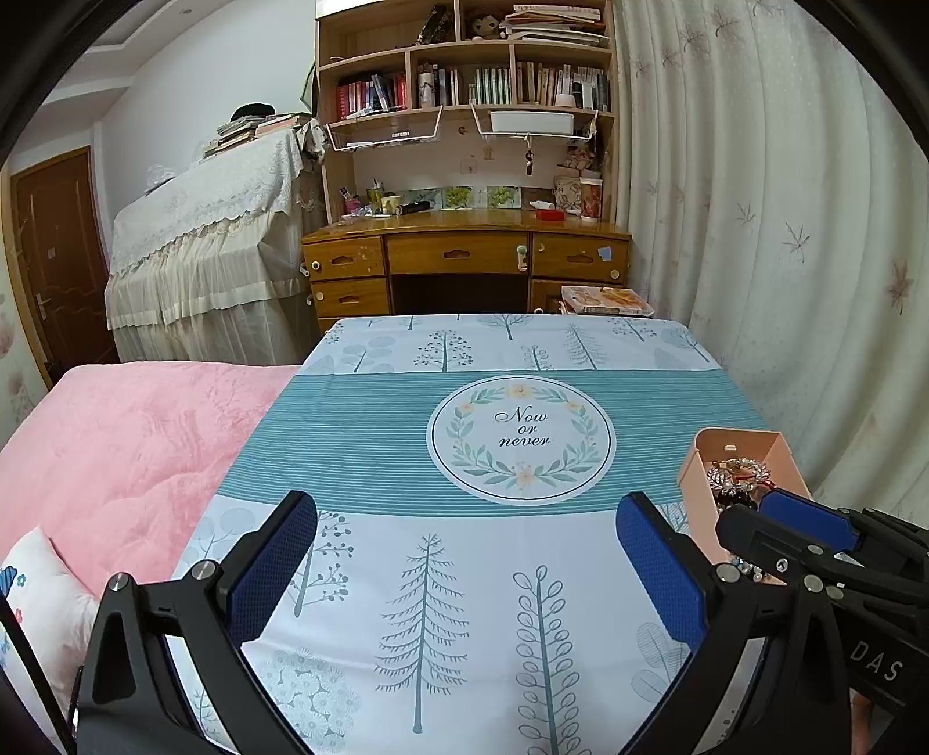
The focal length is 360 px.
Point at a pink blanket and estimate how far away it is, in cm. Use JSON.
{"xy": [159, 431], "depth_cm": 57.7}
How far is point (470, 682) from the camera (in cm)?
17.8
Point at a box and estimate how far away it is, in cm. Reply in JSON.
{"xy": [714, 444], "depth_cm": 29.9}
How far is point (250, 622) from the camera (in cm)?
6.1
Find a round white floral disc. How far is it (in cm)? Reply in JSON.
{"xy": [511, 439], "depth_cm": 36.9}
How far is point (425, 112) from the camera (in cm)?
106.7
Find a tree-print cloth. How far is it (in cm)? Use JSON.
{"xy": [443, 617], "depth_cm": 22.0}
